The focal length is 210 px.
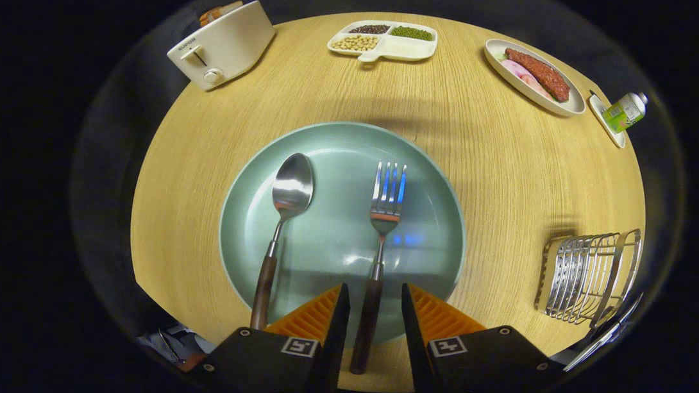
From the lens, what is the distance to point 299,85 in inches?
9.65

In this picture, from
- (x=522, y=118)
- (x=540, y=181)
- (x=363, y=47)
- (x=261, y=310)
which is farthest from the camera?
(x=363, y=47)

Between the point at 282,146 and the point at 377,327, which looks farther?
the point at 282,146

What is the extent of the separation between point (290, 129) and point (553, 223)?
325 mm

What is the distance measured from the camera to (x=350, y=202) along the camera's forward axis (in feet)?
0.61

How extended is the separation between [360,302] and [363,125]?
0.578ft

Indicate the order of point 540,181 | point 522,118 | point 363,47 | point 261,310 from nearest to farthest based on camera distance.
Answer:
point 261,310
point 540,181
point 522,118
point 363,47

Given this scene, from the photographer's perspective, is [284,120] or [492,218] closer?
[492,218]

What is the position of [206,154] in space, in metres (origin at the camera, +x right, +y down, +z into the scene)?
(-0.207, -0.069, 0.244)

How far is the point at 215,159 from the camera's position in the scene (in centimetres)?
23.7

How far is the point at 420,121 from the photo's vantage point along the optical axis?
20.3cm

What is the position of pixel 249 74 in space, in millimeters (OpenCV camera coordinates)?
(-188, -247, 279)

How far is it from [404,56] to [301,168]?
0.22 metres

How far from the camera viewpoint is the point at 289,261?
18.3 centimetres

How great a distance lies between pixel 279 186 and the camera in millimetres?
190

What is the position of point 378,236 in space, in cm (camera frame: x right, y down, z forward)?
(2.4, 3.8, 17.3)

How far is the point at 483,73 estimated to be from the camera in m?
0.21

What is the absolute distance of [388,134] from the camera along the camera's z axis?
166 mm

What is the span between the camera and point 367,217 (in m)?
0.18

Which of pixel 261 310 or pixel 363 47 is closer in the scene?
pixel 261 310

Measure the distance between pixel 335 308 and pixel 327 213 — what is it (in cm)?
9.7

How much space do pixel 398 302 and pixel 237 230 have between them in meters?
0.17

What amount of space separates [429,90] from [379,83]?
0.06 m
